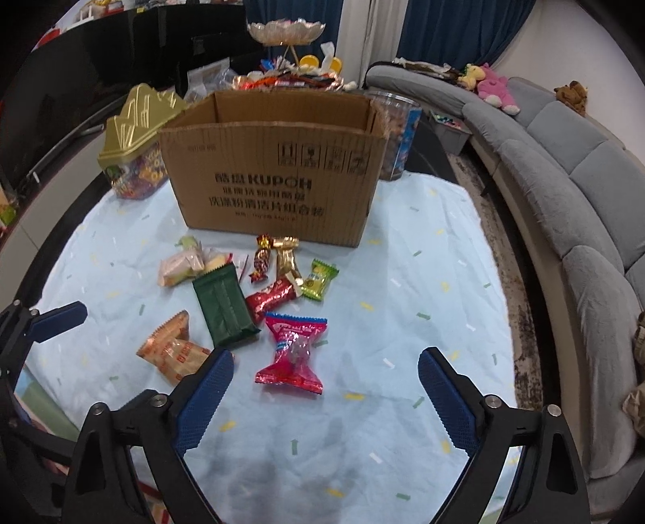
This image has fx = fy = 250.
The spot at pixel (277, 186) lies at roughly 234 mm from the camera.
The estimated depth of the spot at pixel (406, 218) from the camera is 345 mm.
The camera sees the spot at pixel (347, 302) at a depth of 260 mm.
